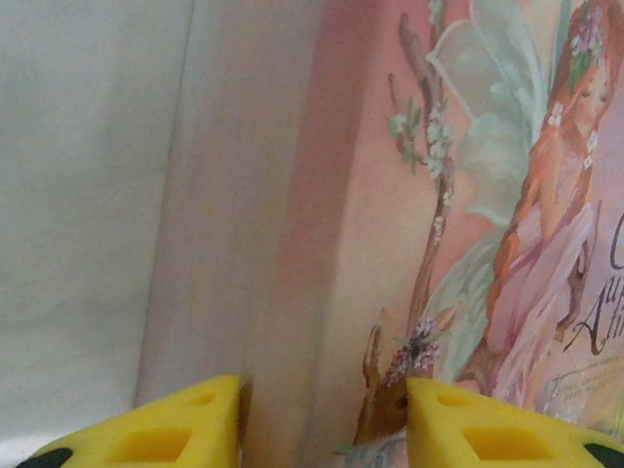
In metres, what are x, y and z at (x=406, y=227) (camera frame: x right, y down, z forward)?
(0.017, -0.001, 0.078)

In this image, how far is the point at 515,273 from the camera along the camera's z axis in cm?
10.5

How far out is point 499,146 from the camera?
0.09 m

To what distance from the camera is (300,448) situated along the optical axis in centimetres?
7.4

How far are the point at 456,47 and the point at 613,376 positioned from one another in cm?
16.7

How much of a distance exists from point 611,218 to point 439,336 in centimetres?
8.8

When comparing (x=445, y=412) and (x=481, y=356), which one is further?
(x=481, y=356)

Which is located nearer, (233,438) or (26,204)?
(233,438)

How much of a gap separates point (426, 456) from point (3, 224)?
11.4 centimetres

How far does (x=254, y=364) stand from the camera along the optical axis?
7.7 centimetres

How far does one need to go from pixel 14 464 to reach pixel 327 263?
12.4cm

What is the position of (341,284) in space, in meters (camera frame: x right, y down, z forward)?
(0.005, 0.008, 0.072)

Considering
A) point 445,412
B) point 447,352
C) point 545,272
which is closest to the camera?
point 445,412

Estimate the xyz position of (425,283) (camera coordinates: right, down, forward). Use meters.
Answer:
(0.022, 0.010, 0.084)

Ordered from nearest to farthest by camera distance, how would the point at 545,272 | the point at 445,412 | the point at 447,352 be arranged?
the point at 445,412
the point at 447,352
the point at 545,272

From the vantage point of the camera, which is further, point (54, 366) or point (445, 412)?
point (54, 366)

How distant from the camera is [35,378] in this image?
0.13 metres

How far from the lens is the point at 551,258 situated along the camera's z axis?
115 millimetres

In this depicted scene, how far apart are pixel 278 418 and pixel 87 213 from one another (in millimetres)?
85

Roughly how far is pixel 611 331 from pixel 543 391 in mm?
50

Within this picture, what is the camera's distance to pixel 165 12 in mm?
124

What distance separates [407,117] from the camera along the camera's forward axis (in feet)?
0.24

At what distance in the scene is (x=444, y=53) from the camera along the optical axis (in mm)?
76
